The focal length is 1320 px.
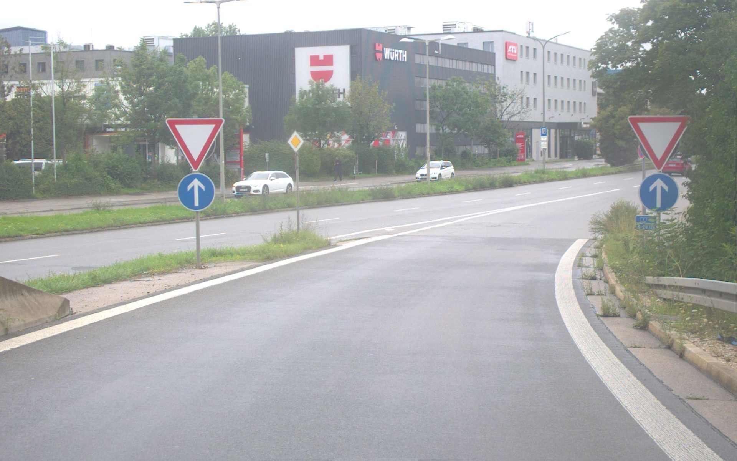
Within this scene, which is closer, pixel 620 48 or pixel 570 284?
pixel 570 284

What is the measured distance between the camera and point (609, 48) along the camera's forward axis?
25.7 meters

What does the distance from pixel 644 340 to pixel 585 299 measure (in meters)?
5.29

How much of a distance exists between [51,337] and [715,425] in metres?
7.40

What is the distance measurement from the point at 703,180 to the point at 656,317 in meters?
9.75

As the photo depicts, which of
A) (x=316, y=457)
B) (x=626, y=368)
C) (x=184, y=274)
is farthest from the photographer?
(x=184, y=274)

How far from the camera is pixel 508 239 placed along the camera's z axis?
36.8 metres

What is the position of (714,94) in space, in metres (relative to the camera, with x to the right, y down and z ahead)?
(6.23, -2.33, 23.54)

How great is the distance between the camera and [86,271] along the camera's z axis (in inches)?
993

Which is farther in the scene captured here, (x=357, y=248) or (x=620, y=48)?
(x=357, y=248)

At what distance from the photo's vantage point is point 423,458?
7.96 meters

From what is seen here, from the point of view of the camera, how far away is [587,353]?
13281 mm

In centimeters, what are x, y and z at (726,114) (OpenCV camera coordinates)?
(586, -179, 2135)

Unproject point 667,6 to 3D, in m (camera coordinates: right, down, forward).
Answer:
(5.52, -3.99, 24.08)

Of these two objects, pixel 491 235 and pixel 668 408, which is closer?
pixel 668 408

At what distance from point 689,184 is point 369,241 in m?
12.0

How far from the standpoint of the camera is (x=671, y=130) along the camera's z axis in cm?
2477

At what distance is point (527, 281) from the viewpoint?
23427 mm

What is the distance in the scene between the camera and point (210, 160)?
85.8ft

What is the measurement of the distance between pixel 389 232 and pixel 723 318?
25.8m

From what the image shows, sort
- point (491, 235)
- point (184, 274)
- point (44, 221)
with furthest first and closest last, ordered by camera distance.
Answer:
point (44, 221), point (491, 235), point (184, 274)

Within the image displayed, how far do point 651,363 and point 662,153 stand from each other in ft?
42.0

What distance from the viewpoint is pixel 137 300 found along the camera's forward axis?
18.8m
